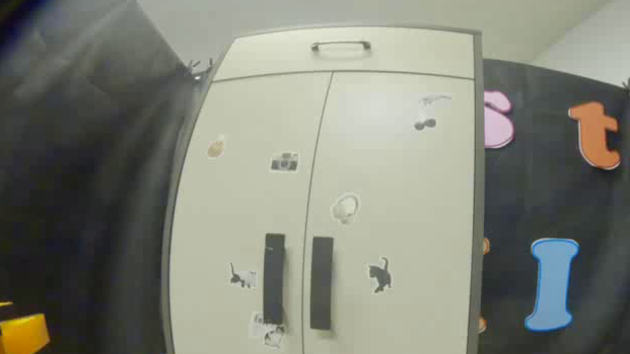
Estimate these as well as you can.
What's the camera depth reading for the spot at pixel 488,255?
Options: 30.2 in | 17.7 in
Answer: 30.2 in
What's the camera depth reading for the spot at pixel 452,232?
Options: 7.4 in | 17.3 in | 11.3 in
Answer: 17.3 in
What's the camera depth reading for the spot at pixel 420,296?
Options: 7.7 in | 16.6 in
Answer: 16.6 in
